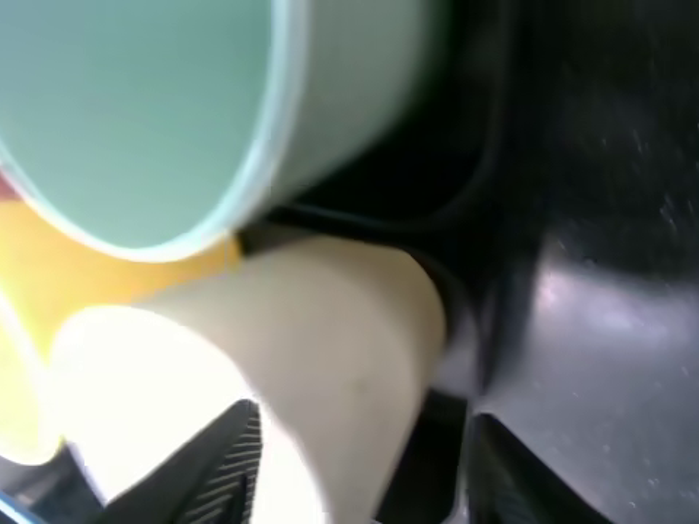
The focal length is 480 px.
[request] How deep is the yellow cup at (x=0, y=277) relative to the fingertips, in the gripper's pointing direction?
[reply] Around 0.017m
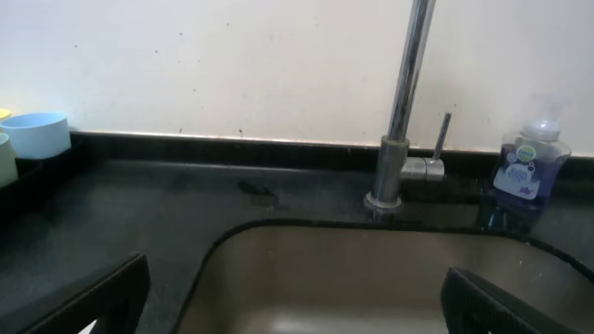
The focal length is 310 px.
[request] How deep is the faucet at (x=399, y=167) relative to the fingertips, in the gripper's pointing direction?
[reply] Around 0.289m
